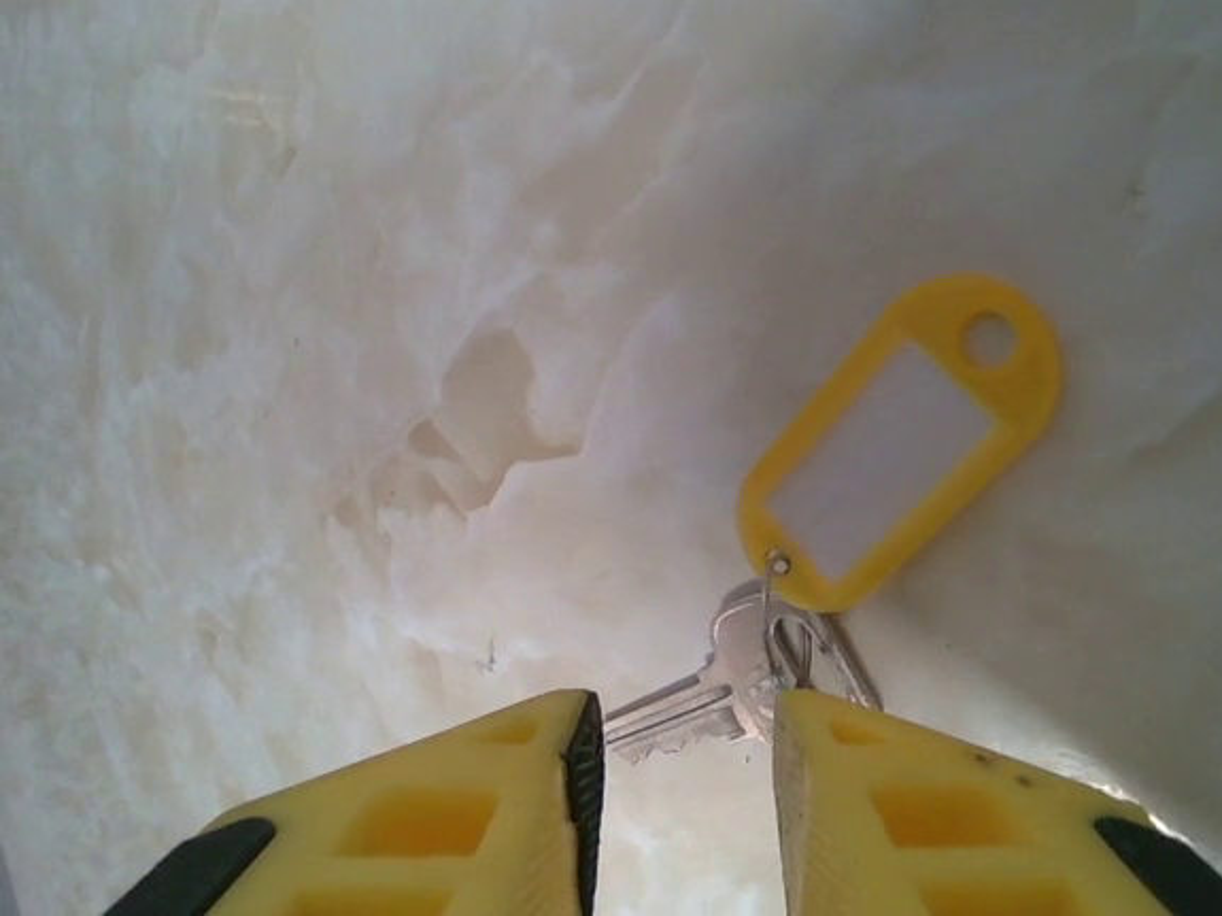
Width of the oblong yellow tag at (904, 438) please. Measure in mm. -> 22 mm
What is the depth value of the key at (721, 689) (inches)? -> 4.9 in
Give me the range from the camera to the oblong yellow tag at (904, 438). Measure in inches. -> 4.0 in
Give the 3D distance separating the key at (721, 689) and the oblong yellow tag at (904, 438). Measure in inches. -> 1.9 in
